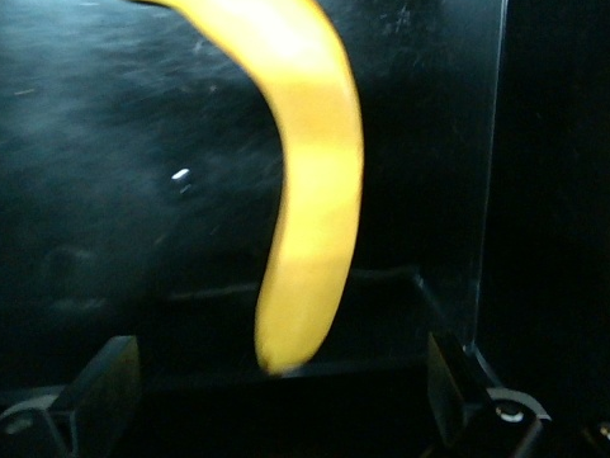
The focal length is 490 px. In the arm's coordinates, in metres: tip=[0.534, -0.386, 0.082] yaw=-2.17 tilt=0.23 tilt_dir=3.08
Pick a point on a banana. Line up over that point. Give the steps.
Banana: pixel (246, 6)
Where the gripper would land: (278, 268)
Offset right in the picture ≈ -0.008 m
Offset up in the picture ≈ 0.109 m
Picture right, in the arm's axes = (cos(yaw), sin(yaw)) = (cos(-2.17), sin(-2.17)) = (-0.564, -0.826)
Picture up, in the arm's axes = (-sin(yaw), cos(yaw)) = (0.826, -0.564)
Move = offset right · picture right + offset up · picture up = -0.008 · (-0.564, -0.826) + 0.109 · (0.826, -0.564) = (0.095, -0.055) m
Goal = tip + move = (0.534, -0.386) + (0.095, -0.055) = (0.629, -0.441) m
Distance to move = √(0.095² + (-0.055)²) = 0.110 m
Already lined up (within 0.02 m)? 0.110 ≥ 0.02, so no
